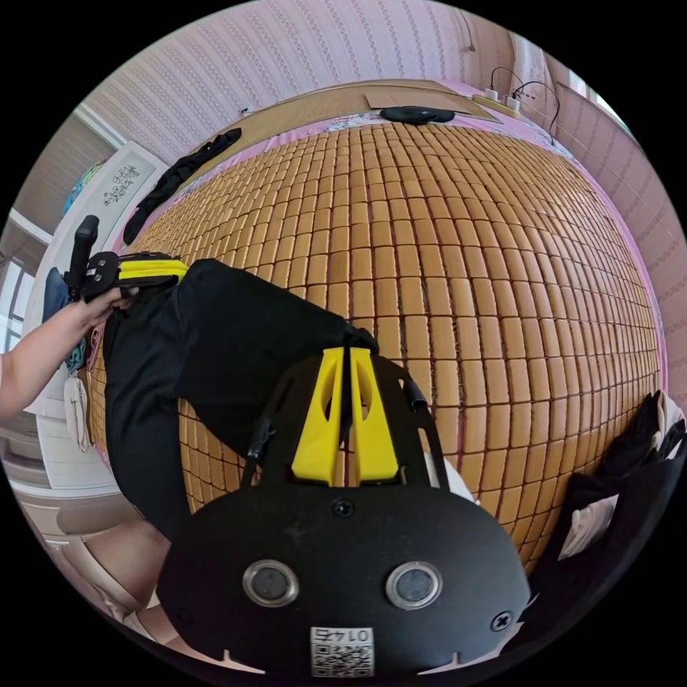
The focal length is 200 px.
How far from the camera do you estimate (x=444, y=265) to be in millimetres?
163

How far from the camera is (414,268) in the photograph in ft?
0.553

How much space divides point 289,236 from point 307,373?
197 mm

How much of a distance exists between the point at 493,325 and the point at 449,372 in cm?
5.9

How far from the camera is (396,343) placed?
16.1 centimetres

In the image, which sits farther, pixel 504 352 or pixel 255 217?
pixel 255 217

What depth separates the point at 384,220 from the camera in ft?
0.616

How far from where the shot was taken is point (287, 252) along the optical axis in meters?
0.210

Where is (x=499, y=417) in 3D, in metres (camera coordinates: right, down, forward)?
(0.128, 0.053, 0.128)

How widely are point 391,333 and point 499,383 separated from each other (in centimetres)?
10.1

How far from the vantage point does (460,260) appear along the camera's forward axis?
0.523ft

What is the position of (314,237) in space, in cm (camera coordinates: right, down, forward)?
(-2.9, -12.6, 20.4)

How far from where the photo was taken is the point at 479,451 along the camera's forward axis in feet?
0.418

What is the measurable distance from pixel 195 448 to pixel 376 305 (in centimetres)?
26.9

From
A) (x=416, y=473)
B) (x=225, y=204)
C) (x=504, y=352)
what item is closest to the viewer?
(x=416, y=473)

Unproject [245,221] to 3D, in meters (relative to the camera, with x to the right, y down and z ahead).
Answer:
(-0.143, -0.196, 0.248)

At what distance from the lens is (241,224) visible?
0.246m

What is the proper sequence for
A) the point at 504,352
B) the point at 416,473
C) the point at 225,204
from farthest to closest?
1. the point at 225,204
2. the point at 504,352
3. the point at 416,473

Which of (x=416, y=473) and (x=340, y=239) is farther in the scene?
(x=340, y=239)

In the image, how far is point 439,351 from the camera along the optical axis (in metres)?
0.151

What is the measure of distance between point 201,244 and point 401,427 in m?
0.394

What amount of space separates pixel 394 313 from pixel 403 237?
0.274 feet
